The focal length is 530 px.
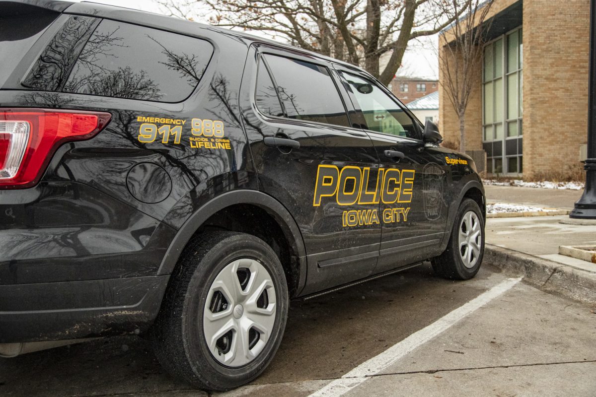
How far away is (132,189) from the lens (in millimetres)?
2270

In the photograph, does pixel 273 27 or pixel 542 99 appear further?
pixel 542 99

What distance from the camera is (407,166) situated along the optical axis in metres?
4.09

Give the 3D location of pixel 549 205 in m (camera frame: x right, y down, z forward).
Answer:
(5.19, 0.14, 10.95)

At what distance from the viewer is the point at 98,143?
2209mm

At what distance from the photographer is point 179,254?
7.99ft

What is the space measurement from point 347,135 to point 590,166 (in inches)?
232

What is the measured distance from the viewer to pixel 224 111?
8.95 ft

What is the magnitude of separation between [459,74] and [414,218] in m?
12.3

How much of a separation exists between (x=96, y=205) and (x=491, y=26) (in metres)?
21.7

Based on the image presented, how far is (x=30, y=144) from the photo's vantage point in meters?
2.08

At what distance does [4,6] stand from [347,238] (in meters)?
2.23

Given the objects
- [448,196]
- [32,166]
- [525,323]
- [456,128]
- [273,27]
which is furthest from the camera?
[456,128]

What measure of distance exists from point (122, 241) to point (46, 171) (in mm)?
409

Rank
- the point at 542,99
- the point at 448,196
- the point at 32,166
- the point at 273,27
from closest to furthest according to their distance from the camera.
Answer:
the point at 32,166 < the point at 448,196 < the point at 273,27 < the point at 542,99

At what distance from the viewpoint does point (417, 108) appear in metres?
65.8

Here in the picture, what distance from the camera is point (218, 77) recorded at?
2805mm

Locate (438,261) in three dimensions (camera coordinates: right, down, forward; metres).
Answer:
(1.32, 0.59, 4.98)

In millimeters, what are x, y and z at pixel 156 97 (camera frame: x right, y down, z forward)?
(-669, -477, 2504)

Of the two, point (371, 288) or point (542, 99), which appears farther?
point (542, 99)

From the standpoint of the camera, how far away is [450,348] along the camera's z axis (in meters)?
3.28

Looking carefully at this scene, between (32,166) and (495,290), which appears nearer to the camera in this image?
(32,166)

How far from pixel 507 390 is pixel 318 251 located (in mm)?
1250
